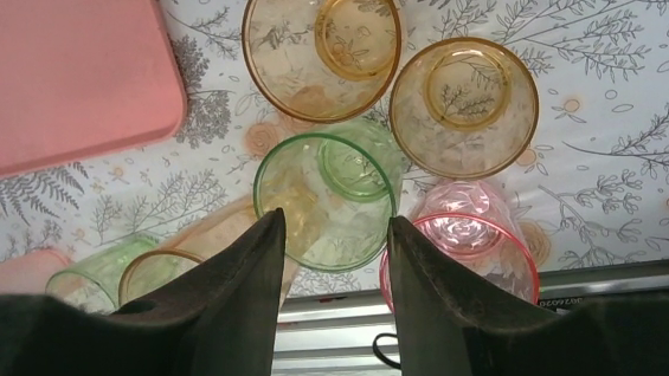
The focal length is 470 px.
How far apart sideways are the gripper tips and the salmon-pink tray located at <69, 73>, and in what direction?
0.227 m left to line up with the salmon-pink tray located at <69, 73>.
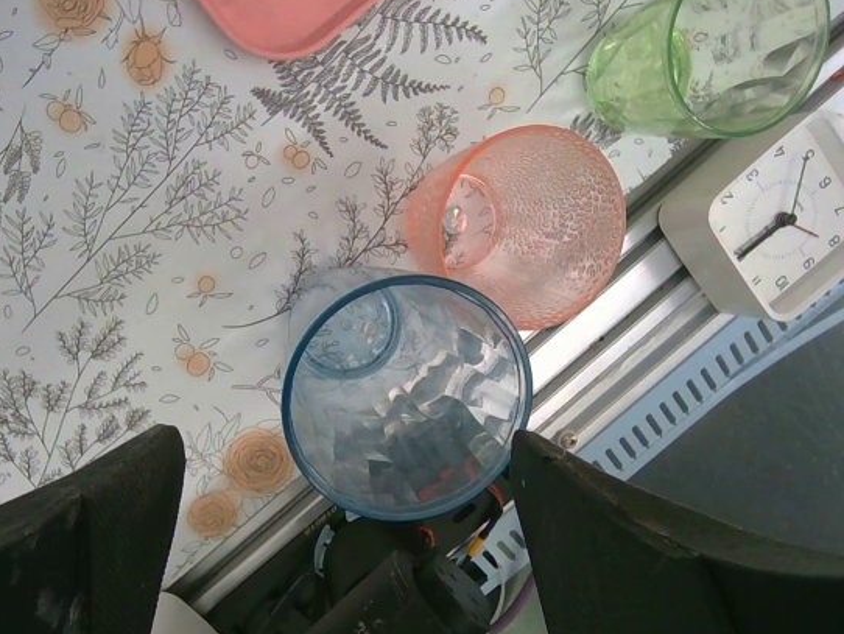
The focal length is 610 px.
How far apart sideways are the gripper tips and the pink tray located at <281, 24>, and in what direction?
0.032 m left to line up with the pink tray located at <281, 24>.
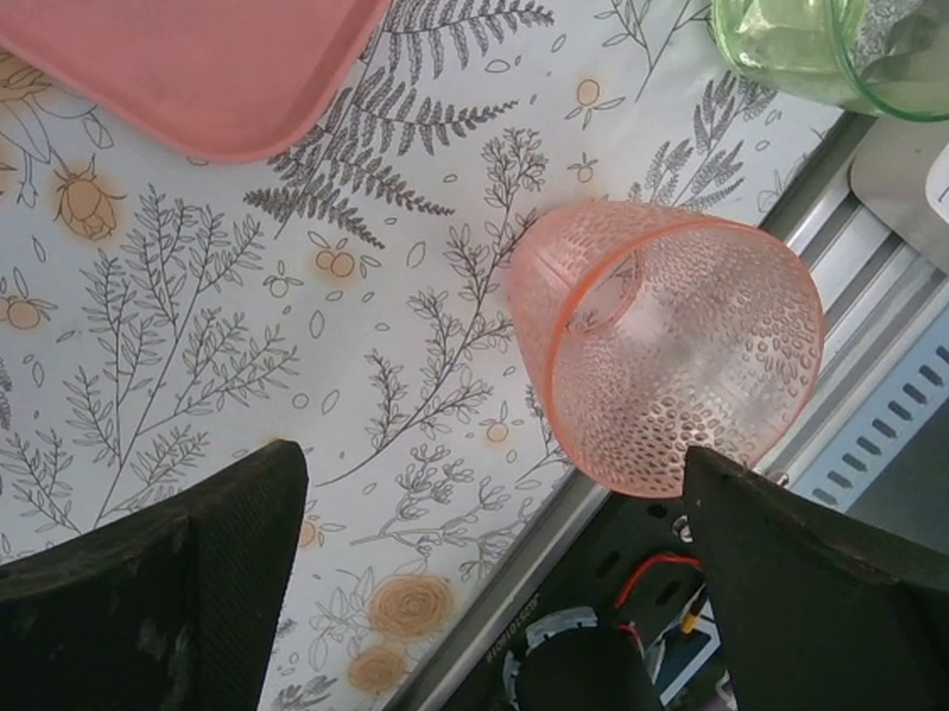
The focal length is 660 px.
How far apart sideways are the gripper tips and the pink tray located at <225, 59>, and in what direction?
0.084 m left to line up with the pink tray located at <225, 59>.
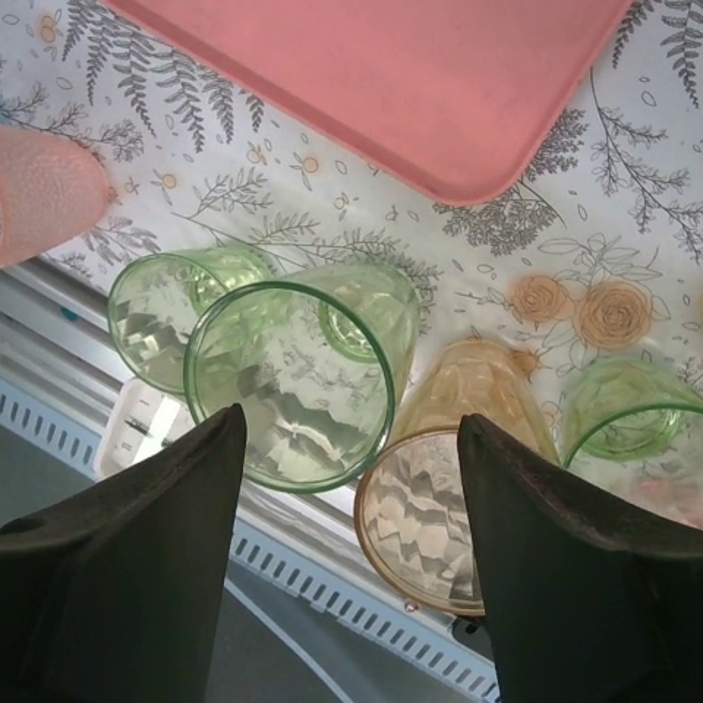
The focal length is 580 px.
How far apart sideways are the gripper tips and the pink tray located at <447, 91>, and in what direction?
0.046 m right to line up with the pink tray located at <447, 91>.
